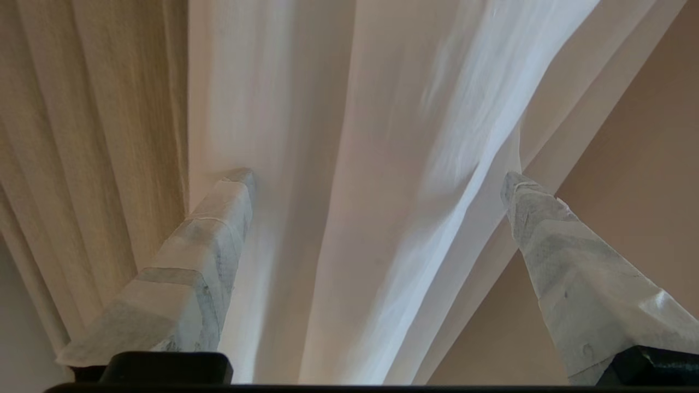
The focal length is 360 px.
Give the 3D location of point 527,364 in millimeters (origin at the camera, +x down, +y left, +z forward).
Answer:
(121, -134, 267)

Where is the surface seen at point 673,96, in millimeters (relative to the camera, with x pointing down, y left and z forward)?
(-48, -143, 155)

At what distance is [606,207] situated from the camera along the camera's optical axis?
0.191 meters

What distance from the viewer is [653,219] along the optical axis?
18.0cm

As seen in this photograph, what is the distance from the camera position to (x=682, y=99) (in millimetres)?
154

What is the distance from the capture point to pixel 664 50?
5.87 inches

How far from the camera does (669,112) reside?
15.8 centimetres

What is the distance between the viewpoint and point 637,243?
0.189 metres

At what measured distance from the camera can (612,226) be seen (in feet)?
0.631

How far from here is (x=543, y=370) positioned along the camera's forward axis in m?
0.260

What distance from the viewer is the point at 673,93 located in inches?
6.08

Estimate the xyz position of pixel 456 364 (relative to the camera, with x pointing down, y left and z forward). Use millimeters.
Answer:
(138, -92, 306)
